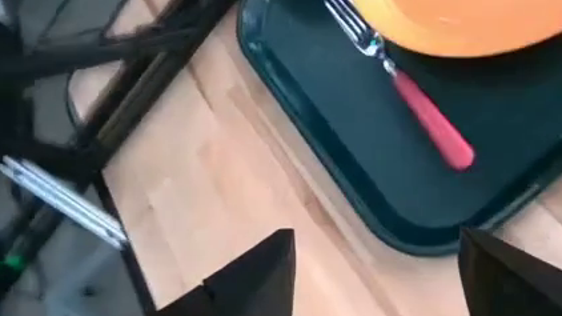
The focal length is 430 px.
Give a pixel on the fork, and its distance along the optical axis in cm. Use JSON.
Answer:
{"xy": [428, 116], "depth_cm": 32.9}

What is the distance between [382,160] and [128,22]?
17.36 inches

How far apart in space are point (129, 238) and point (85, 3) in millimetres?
2254

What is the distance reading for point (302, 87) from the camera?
414 mm

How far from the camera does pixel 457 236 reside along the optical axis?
296 mm

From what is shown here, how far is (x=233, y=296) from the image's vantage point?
0.069 meters

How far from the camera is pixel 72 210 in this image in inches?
20.94

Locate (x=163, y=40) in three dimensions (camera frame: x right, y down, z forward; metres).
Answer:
(-0.127, -0.129, 0.499)

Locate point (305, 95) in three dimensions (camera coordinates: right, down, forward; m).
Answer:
(0.025, -0.059, 0.410)

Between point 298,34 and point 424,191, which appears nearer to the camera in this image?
point 424,191

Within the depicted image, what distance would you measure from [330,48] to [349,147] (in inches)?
3.94

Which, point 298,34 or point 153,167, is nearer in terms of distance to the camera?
point 298,34

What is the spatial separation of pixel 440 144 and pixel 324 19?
17.6 cm

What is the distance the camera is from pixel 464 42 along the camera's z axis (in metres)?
0.315

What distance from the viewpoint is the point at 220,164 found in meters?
0.466

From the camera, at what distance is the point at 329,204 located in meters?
0.374

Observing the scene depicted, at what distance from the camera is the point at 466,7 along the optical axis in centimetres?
32.4
